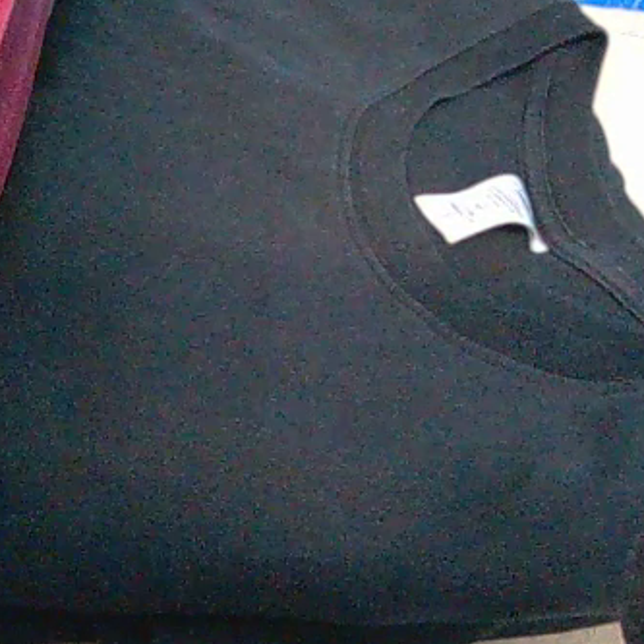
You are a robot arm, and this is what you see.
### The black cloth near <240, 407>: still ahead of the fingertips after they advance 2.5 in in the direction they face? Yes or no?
Yes

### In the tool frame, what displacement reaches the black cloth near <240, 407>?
Left: 0.1 in, down: 1.2 in and forward: 3.2 in

